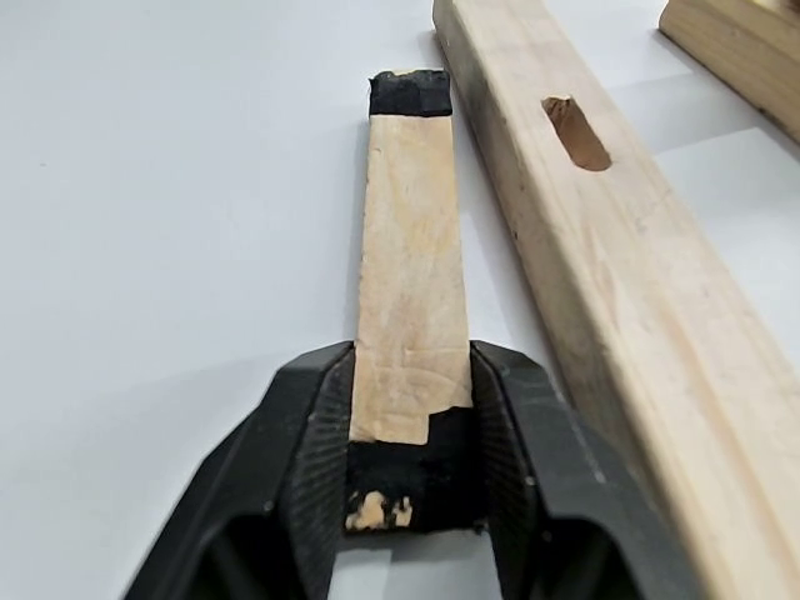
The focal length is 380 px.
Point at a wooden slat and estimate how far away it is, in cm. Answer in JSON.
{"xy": [673, 368], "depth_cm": 8.4}
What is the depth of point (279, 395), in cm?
6.8
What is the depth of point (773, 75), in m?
0.16
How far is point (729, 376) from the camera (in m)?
0.08
